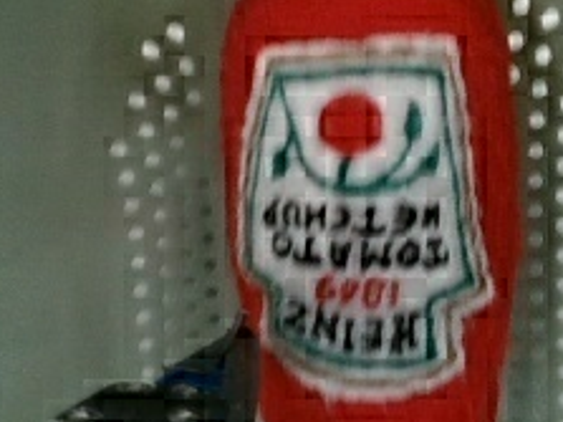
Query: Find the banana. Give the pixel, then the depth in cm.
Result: I can't find the banana in this picture.
